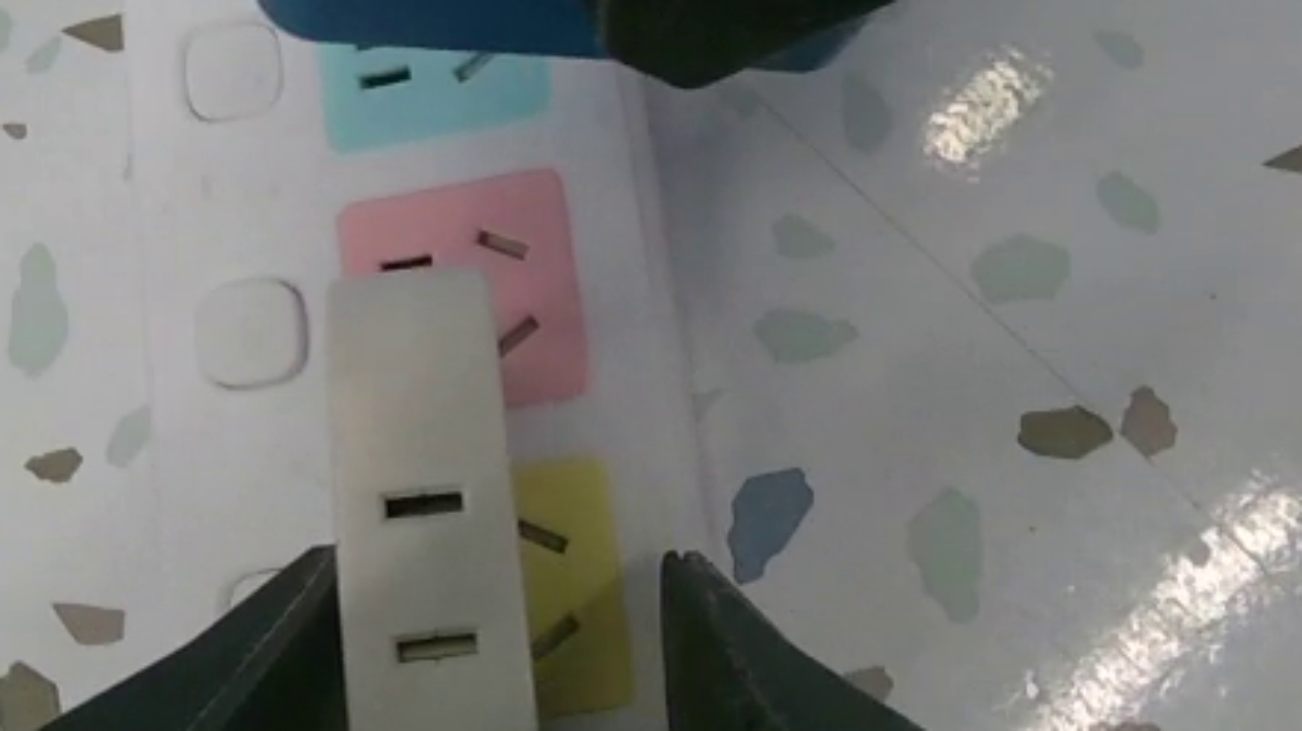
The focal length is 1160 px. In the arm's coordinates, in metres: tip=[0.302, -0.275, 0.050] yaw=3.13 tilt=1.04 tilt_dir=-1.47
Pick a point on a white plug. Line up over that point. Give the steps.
White plug: pixel (442, 584)
Spot straight below the gripper: (508, 572)
Offset right in the picture ≈ 0.003 m
Offset up in the picture ≈ -0.002 m
Picture right, in the arm's axes = (cos(yaw), sin(yaw)) = (cos(3.13), sin(3.13)) = (-1.000, 0.012)
Picture up, in the arm's axes = (-sin(yaw), cos(yaw)) = (-0.012, -1.000)
Move = offset right × picture right + offset up × picture up = 0.003 × (-1.000, 0.012) + (-0.002) × (-0.012, -1.000) = (-0.003, 0.002) m
Goal = tip + move = (0.302, -0.275) + (-0.003, 0.002) = (0.299, -0.273) m
Distance to move = √((-0.003)² + 0.002²) = 0.004 m
Lined up to begin with (within 0.02 m)? 0.004 < 0.02, so yes
